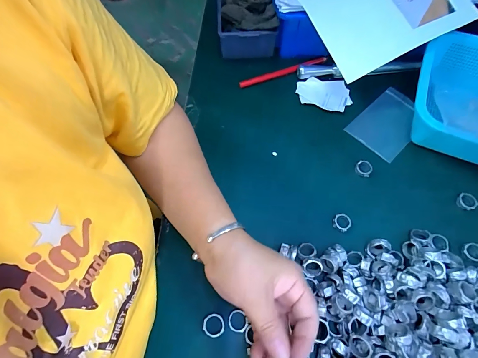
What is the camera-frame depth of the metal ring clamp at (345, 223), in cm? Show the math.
Edge pixels: (342, 213), (342, 232)
Actual size across the view ≈ 2.5 cm
Apparent size = 232 − 213 = 19 px
Focal length ≈ 280 px
Depth = focal length × actual size ÷ apparent size = 280 × 2.5 ÷ 19 = 36.8 cm
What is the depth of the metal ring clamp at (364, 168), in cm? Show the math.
Edge pixels: (354, 168), (372, 168)
Actual size across the view ≈ 2.4 cm
Apparent size = 372 − 354 = 18 px
Depth = focal length × actual size ÷ apparent size = 280 × 2.4 ÷ 18 = 37.3 cm
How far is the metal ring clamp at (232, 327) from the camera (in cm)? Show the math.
Edge pixels: (237, 309), (237, 332)
Actual size across the view ≈ 2.5 cm
Apparent size = 332 − 309 = 23 px
Depth = focal length × actual size ÷ apparent size = 280 × 2.5 ÷ 23 = 30.4 cm
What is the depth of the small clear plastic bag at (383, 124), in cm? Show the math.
Edge pixels: (409, 98), (366, 146)
Actual size across the view ≈ 9.8 cm
Apparent size = √((409 − 366)² + (146 − 98)²) = 64 px
Depth = focal length × actual size ÷ apparent size = 280 × 9.8 ÷ 64 = 42.9 cm
